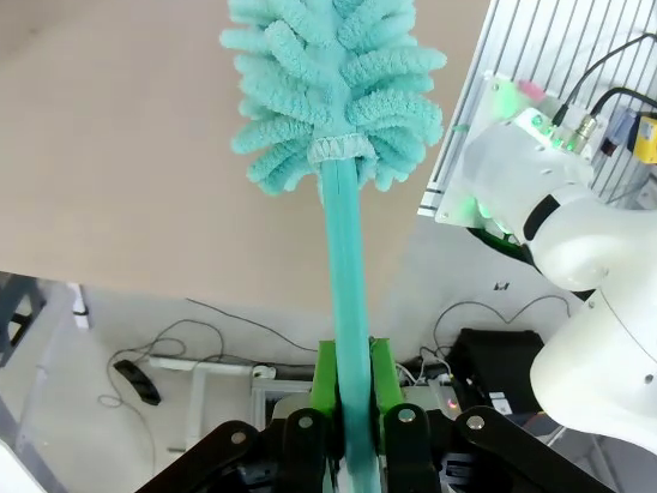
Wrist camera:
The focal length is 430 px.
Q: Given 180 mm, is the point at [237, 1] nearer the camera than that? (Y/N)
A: Y
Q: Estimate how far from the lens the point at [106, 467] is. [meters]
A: 2.690 m
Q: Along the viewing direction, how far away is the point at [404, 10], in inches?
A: 4.3 in
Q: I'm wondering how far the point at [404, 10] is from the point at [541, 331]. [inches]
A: 90.6 in
